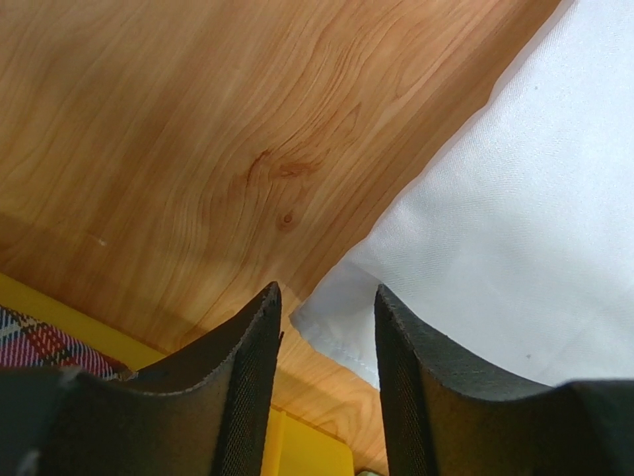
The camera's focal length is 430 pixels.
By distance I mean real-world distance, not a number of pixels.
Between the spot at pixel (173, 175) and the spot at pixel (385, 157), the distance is 72mm.
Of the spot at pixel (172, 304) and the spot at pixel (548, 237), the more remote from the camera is the spot at pixel (172, 304).
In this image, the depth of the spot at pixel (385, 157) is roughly 141mm.
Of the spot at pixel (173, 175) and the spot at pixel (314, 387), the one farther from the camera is the spot at pixel (314, 387).
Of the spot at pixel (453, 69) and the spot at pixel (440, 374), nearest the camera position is the spot at pixel (440, 374).
